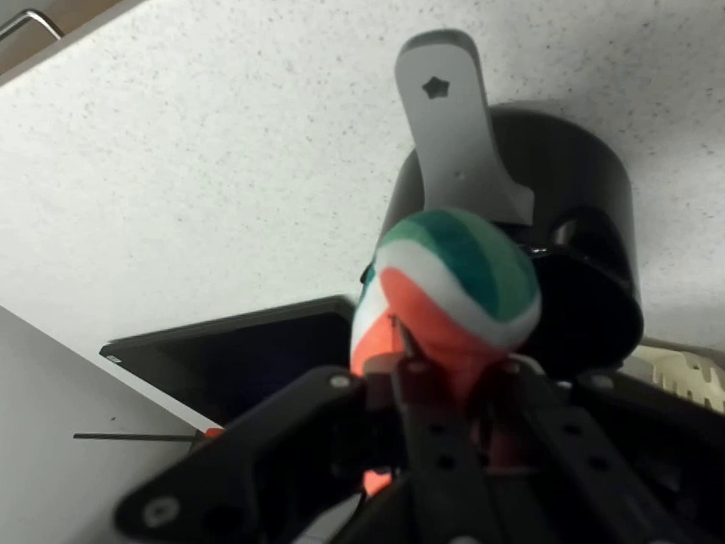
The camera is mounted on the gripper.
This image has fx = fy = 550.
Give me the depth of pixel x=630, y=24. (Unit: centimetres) Its depth is about 20.7 centimetres.
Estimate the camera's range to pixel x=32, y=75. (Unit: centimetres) 30.0 centimetres, roughly.
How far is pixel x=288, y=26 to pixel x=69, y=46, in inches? About 4.9 inches apart.
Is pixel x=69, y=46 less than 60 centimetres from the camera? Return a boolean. True
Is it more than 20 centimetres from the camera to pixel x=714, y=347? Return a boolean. True
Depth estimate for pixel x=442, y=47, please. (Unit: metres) It's 0.150 metres away.
